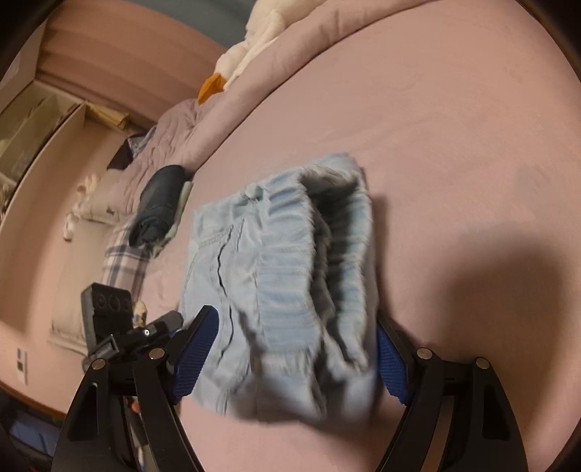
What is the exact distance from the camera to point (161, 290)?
1.471ft

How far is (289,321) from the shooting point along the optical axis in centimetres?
8.8

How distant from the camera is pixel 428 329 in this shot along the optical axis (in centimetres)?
8.0

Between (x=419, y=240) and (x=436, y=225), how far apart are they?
0.038 ft

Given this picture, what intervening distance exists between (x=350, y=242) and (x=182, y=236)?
43.8 cm

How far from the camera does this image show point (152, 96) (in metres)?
1.05

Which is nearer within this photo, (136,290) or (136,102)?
(136,290)

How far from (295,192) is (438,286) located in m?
0.08

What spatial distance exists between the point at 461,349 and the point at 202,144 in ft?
2.08

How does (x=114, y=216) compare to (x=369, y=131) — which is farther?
(x=114, y=216)

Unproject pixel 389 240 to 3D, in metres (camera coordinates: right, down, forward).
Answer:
(0.052, -0.004, 0.111)

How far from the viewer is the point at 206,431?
0.16 m

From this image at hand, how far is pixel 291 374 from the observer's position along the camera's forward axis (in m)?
0.08

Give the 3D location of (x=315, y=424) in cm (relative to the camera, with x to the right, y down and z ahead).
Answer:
(1.4, 9.7, 9.6)

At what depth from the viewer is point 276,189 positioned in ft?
0.34

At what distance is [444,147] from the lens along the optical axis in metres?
0.10

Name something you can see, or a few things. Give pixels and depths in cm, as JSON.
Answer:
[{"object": "pants", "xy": [283, 275], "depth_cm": 9.3}]

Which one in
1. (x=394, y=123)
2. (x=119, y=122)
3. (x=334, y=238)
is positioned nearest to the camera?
(x=334, y=238)
